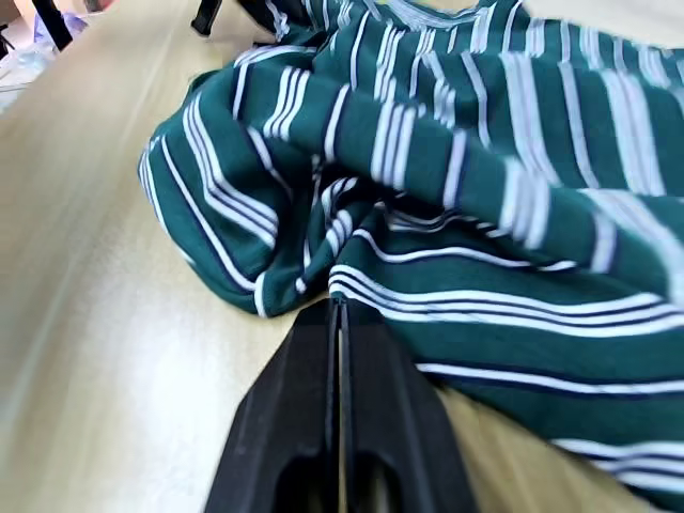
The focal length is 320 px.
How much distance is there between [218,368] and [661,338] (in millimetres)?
118

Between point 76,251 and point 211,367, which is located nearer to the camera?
point 211,367

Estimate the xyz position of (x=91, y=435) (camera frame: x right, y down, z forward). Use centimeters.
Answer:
(-6.9, 4.4, 8.9)

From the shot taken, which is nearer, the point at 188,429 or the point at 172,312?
the point at 188,429

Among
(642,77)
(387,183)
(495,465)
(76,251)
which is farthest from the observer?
(642,77)

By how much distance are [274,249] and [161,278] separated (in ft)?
0.156

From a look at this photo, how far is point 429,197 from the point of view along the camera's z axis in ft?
0.330

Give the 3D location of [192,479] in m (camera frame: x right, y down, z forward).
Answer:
(-0.037, 0.051, 0.082)

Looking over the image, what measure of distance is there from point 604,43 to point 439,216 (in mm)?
199

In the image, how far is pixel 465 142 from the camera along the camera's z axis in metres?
0.100

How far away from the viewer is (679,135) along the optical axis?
12.3 centimetres

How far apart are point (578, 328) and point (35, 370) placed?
0.525 feet

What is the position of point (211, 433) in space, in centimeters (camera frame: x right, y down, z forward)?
(-3.5, 4.2, 8.8)

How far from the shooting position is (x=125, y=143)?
0.584 feet

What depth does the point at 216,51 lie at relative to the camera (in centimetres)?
24.9

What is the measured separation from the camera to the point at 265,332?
0.342 ft

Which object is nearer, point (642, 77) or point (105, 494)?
point (105, 494)

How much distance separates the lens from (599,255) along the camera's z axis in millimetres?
88

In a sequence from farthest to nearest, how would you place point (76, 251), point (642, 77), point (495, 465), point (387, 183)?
1. point (642, 77)
2. point (76, 251)
3. point (387, 183)
4. point (495, 465)

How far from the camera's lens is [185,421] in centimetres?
9.0

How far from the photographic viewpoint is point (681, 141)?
12.3cm

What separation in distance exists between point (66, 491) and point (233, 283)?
0.068 metres

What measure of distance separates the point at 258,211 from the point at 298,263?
0.024 m
